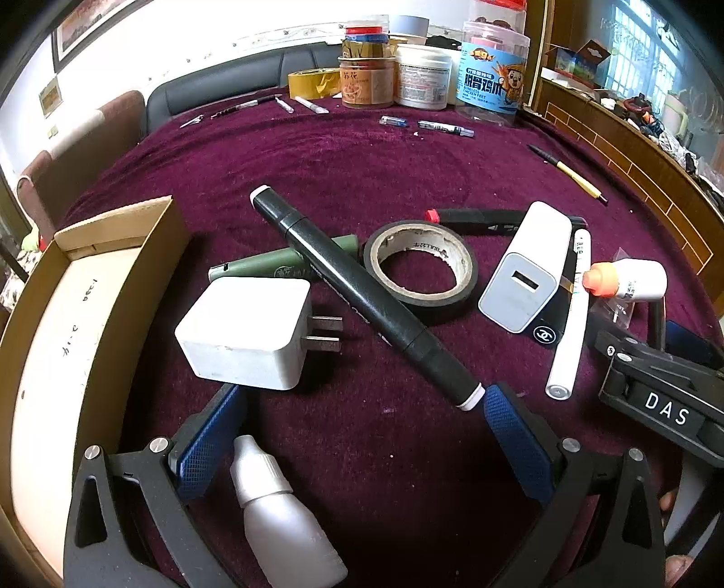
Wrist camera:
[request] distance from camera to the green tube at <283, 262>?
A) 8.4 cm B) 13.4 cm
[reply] B
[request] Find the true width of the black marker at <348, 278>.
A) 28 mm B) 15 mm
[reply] B
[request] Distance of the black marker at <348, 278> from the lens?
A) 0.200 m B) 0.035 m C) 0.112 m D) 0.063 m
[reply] C
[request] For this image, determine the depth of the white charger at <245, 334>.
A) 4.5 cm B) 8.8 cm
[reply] B
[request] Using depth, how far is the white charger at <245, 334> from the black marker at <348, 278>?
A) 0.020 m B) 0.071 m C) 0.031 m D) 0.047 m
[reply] D
